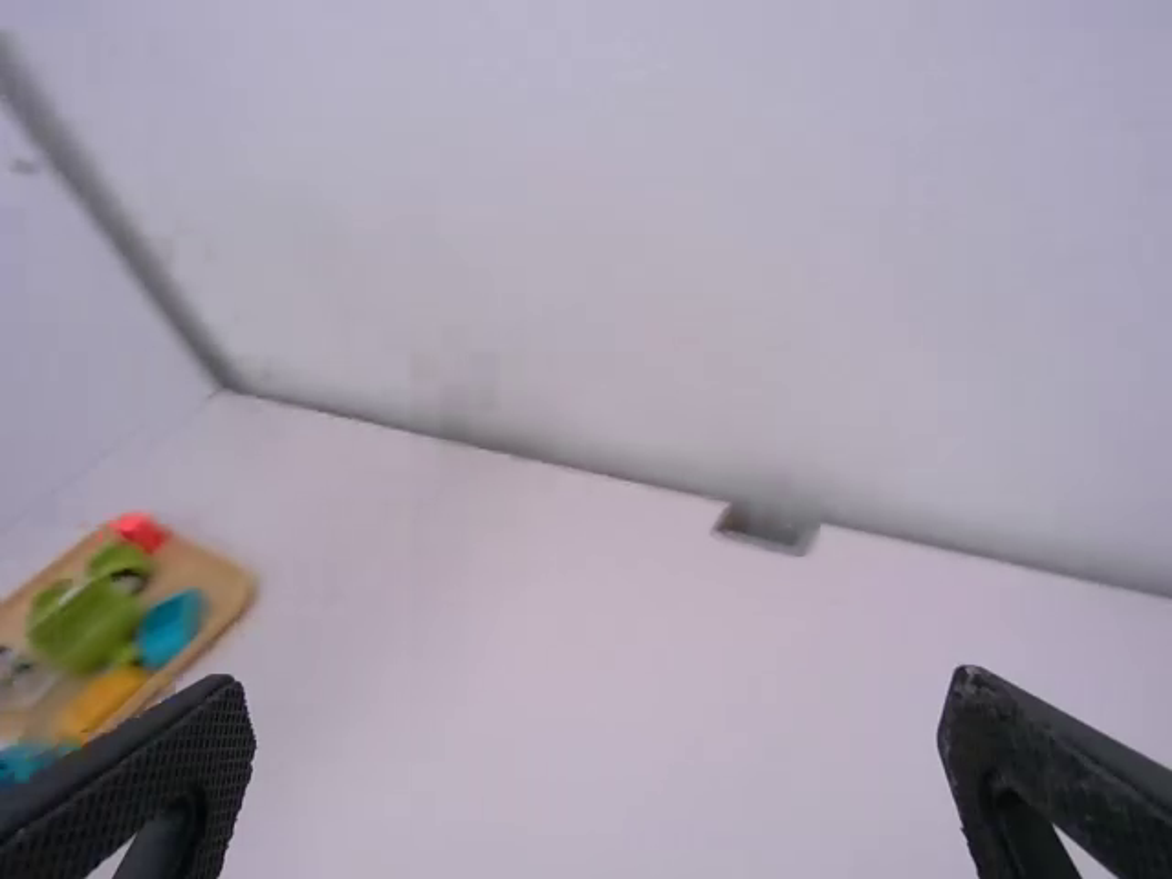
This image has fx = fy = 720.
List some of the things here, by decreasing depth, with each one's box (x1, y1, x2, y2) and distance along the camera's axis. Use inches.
red toy: [112, 513, 168, 553], 25.3 in
wooden tray: [0, 527, 255, 742], 23.0 in
blue toy: [136, 590, 203, 670], 21.2 in
green toy: [26, 540, 154, 674], 20.9 in
yellow toy: [57, 667, 148, 743], 19.9 in

